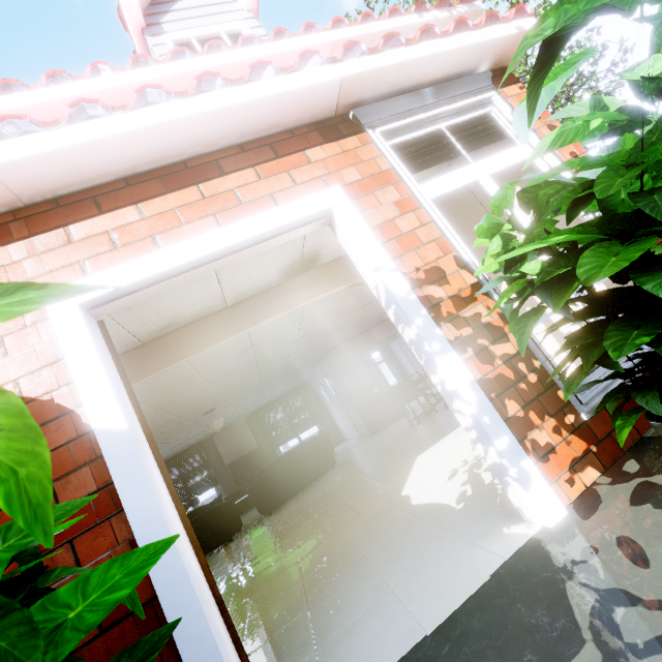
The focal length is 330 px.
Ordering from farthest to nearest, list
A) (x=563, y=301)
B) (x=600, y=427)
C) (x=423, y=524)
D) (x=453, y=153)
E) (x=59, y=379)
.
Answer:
(x=453, y=153)
(x=423, y=524)
(x=600, y=427)
(x=59, y=379)
(x=563, y=301)

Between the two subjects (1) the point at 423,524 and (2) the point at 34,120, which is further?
(1) the point at 423,524

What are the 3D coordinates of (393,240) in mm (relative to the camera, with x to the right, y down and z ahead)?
(401, -579, 2119)

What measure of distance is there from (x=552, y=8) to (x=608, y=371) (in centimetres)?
192

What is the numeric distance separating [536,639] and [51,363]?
2273mm

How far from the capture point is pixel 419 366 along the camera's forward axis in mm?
13359

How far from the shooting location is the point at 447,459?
11.6ft

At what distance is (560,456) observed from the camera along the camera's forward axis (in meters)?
1.79

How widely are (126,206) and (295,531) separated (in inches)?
167

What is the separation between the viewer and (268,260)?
141 inches

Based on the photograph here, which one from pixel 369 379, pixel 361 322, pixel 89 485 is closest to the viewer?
pixel 89 485

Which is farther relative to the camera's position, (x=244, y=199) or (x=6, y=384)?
(x=244, y=199)

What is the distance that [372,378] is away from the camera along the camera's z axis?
10148 millimetres

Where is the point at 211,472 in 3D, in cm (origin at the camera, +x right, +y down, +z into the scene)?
(-439, 519, 1216)

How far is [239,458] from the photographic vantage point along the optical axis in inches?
474

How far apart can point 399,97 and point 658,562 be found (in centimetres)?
297

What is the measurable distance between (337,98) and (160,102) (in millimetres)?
1143

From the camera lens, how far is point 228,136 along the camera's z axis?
2.10m

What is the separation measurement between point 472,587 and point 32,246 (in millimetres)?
2792

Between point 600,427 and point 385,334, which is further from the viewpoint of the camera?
point 385,334

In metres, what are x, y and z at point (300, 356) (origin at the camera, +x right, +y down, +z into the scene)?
(-0.81, 0.67, 8.80)

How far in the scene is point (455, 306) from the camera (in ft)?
6.63

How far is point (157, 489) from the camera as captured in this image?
1474mm
